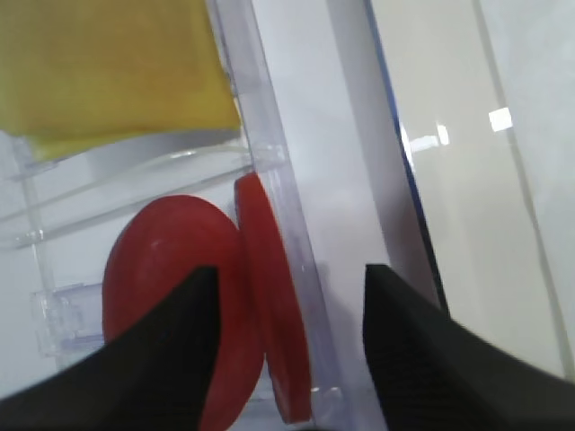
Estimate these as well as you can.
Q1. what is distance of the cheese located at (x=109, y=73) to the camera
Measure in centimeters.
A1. 15.4 cm

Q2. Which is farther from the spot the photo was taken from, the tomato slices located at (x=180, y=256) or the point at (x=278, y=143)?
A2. the point at (x=278, y=143)

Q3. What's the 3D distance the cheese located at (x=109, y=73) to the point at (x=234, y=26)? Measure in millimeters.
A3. 71 mm

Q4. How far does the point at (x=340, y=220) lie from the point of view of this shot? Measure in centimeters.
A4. 18.7 cm

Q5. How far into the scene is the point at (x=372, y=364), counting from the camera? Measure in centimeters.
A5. 11.1 cm

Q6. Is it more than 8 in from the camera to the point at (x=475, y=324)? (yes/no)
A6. no

